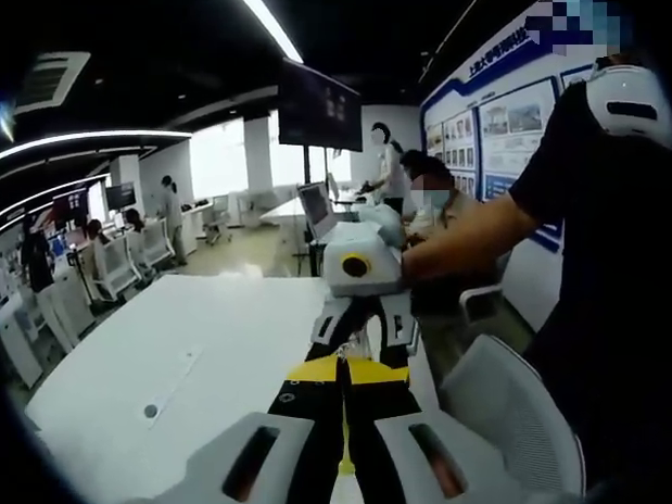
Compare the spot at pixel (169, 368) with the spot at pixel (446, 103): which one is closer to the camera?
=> spot at pixel (169, 368)
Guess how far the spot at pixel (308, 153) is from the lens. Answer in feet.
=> 3.3
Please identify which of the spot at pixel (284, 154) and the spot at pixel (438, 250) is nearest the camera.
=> spot at pixel (438, 250)
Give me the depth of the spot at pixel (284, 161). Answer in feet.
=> 15.2
